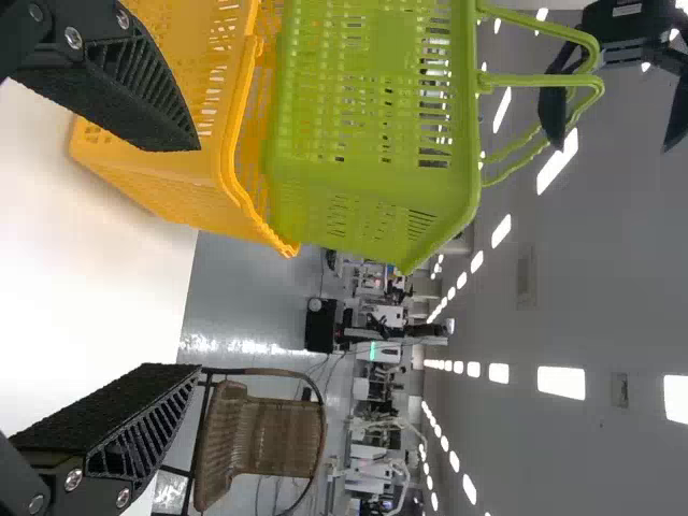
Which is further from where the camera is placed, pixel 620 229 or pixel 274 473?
pixel 620 229

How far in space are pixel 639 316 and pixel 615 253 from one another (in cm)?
60.2

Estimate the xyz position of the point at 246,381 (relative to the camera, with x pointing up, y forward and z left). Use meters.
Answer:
(-0.871, 2.926, 0.705)

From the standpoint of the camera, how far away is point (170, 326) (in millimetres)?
644

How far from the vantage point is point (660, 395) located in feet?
8.941

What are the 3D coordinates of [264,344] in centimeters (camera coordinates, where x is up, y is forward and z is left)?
(-69.7, 330.8, 65.3)

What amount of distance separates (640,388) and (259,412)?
2676 mm

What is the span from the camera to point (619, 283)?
331.7 cm

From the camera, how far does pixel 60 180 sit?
426mm

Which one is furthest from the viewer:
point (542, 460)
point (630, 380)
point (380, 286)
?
point (380, 286)

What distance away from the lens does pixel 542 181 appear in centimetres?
517.7

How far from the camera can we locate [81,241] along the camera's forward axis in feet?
1.509

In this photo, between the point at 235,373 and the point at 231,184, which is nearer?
the point at 231,184

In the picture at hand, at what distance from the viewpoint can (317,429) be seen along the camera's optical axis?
1.882 m

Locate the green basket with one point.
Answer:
(366, 129)

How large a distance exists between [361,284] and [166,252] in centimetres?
662.6

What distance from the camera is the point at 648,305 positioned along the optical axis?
2.920 metres

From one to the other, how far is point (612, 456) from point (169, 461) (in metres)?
3.171
